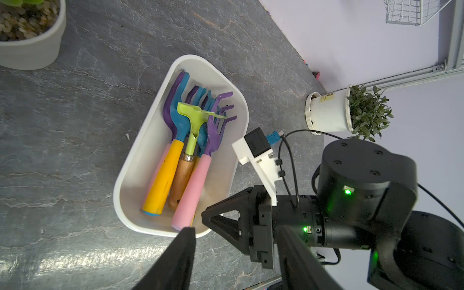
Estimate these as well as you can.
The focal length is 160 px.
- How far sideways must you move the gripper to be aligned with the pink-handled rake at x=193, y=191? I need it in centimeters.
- 5.9 centimetres to the left
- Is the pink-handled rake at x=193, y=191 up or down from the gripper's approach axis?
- down
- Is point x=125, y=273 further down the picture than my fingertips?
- yes
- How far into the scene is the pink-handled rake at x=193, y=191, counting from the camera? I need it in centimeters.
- 23.8 centimetres
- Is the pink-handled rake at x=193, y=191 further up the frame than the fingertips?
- yes
